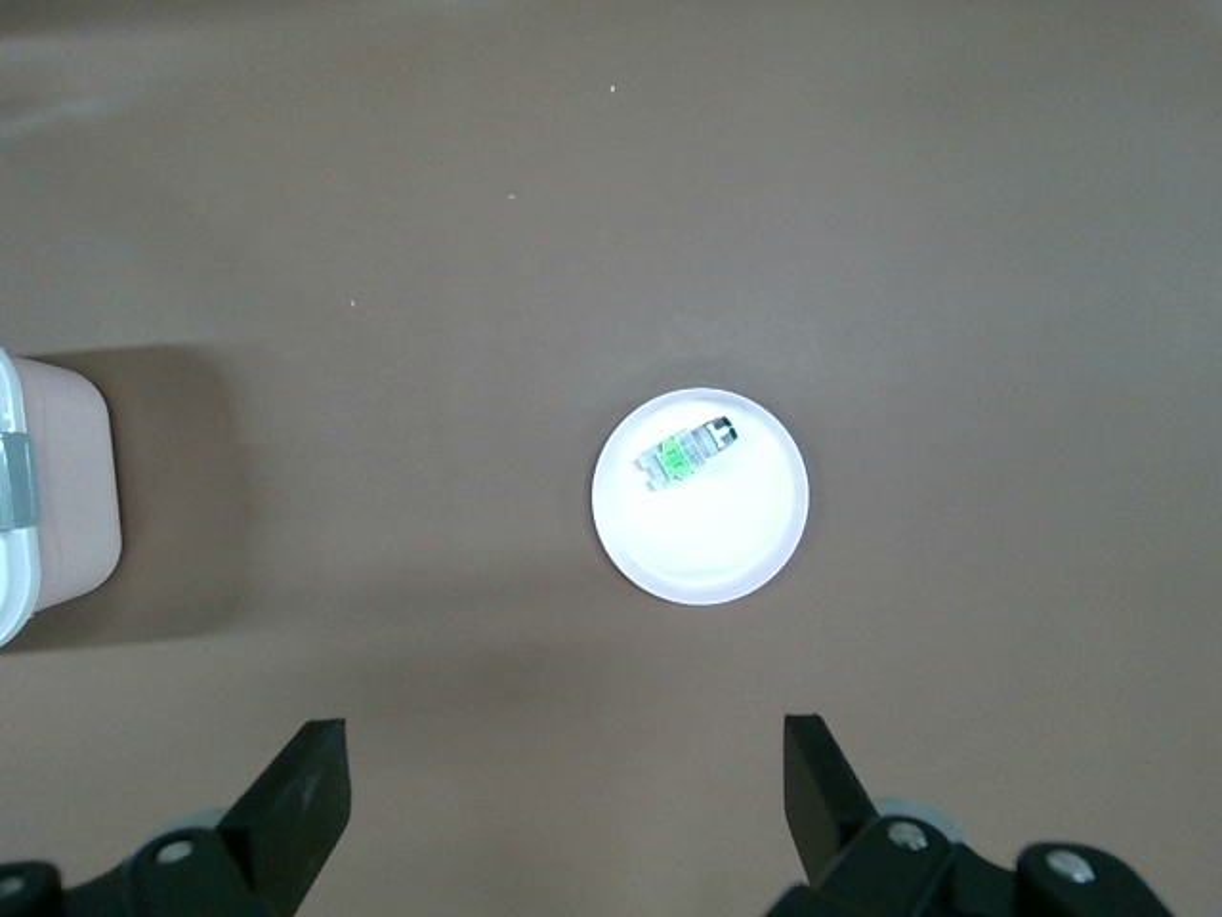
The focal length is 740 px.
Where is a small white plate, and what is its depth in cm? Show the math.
Location: (707, 539)
Endpoints: (592, 497), (808, 497)
Apparent size = 808 − 592 = 216 px
Real size ≈ 18.4 cm
Depth = focal length × real size / apparent size = 740 × 18.4 / 216 = 63.0 cm
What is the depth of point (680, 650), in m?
0.648
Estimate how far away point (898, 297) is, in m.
0.642
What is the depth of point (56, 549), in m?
0.538
